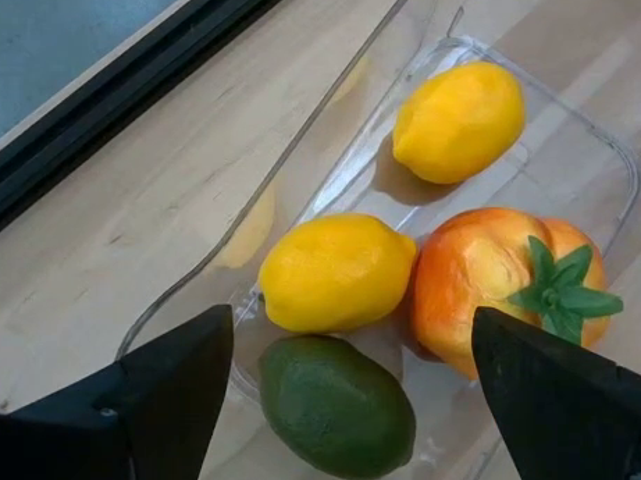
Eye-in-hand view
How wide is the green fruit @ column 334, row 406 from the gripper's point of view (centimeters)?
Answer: 5.2
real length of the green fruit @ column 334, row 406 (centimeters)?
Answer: 8.0
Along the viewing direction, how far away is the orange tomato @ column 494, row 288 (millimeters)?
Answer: 170
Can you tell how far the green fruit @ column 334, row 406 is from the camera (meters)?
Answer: 0.191
